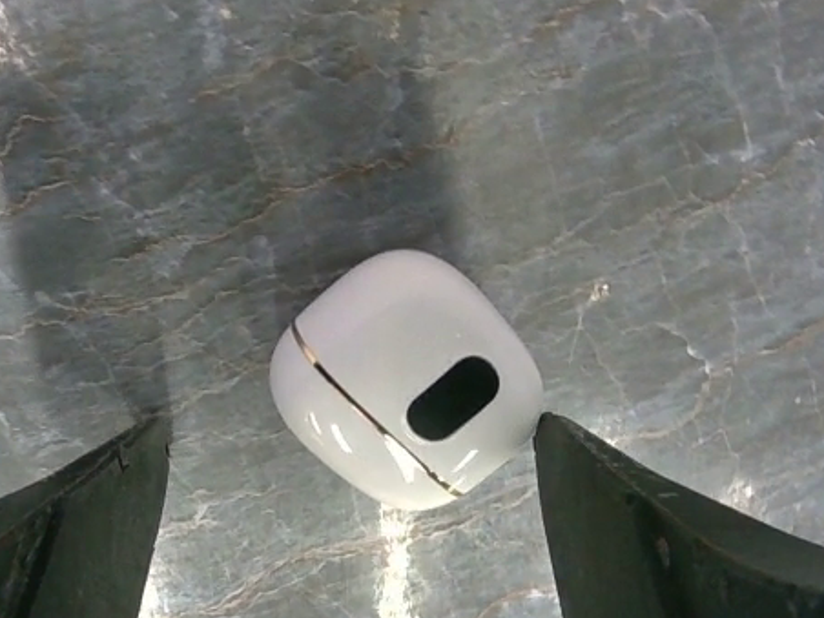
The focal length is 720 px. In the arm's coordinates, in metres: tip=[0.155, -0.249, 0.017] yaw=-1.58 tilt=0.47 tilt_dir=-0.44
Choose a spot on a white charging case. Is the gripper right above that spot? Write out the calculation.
White charging case: at (403, 378)
Where the gripper would land: (350, 438)
Error right in the picture: about 0.008 m
Error up in the picture: about 0.021 m
Picture right, in the arm's axes = (cos(yaw), sin(yaw)) = (cos(-1.58), sin(-1.58)) = (-0.009, -1.000)
Picture up, in the arm's axes = (-sin(yaw), cos(yaw)) = (1.000, -0.009)
Move = error right * picture right + error up * picture up = 0.008 * (-0.009, -1.000) + 0.021 * (1.000, -0.009) = (0.021, -0.008) m
Target = tip + move = (0.155, -0.249) + (0.021, -0.008) = (0.176, -0.257) m
Length of the move = sqrt(0.021^2 + (-0.008)^2) = 0.022 m
Lined up (within 0.02 m)? 0.022 >= 0.02, so no
